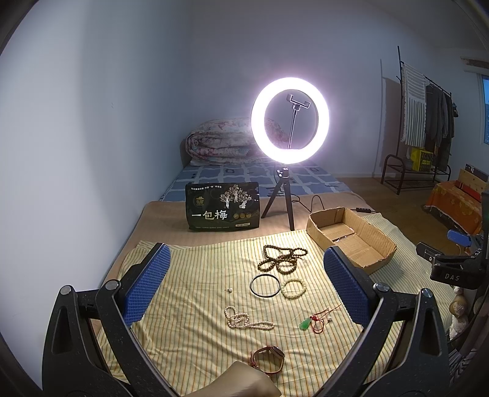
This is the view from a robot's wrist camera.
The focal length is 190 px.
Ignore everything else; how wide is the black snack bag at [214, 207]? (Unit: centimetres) 15.2 centimetres
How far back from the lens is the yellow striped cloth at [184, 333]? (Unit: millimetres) 275 millimetres
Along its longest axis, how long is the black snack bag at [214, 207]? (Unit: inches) 9.2 inches
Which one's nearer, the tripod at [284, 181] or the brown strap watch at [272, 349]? The brown strap watch
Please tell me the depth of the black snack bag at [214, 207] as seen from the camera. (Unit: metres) 0.584 metres
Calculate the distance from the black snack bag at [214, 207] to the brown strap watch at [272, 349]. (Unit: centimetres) 43.6 centimetres
